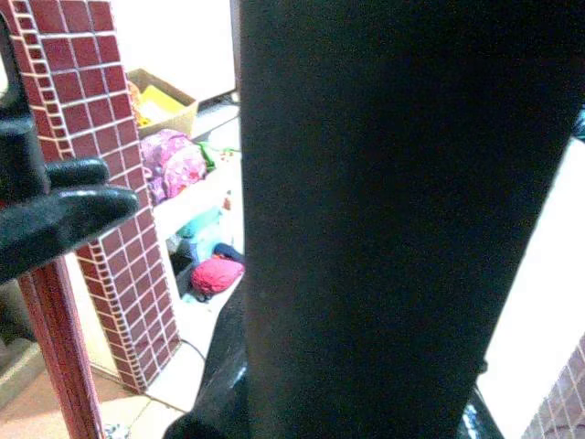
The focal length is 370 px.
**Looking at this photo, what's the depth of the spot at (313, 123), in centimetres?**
I'd say 6.0 cm.

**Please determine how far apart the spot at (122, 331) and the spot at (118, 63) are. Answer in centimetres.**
About 55.9 cm, straight-line.

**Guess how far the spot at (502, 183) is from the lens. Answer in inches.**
The depth is 2.3 in.

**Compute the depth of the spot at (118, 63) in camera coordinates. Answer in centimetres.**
It's 68.0 cm away.

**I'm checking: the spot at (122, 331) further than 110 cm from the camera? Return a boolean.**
False

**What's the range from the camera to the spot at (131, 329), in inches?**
That's 33.6 in.

